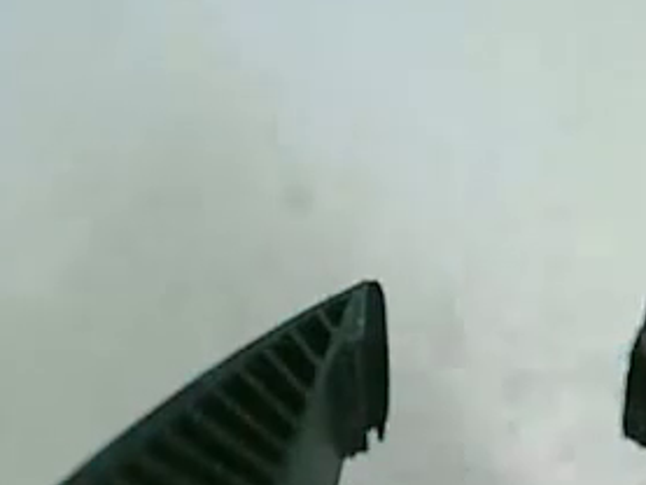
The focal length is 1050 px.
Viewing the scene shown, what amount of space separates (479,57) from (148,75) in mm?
137

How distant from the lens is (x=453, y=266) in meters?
0.39

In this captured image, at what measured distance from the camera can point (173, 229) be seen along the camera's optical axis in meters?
0.41

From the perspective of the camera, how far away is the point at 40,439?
38.3cm

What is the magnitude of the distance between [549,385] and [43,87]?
0.778 feet

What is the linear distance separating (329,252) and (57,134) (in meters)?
0.12

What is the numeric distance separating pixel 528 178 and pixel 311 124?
90mm

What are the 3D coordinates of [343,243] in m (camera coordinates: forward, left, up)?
(0.399, -0.008, 0.000)

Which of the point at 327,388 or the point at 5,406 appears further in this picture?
the point at 5,406

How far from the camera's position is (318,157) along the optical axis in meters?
0.41

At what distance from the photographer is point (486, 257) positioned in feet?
1.27

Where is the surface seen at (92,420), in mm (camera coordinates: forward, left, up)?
(383, 79, -61)

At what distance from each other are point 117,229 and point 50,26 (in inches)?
4.09

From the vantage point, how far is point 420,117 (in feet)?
1.36

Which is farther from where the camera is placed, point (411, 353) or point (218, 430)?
point (411, 353)

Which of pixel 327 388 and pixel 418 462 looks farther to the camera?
pixel 418 462

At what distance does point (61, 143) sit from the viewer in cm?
43.2

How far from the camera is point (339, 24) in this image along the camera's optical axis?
43.9 centimetres

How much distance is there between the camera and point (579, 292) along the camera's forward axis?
0.38 m

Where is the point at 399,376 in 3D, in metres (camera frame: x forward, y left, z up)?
(0.375, -0.027, -0.047)

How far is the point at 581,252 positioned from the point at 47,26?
24.4 centimetres
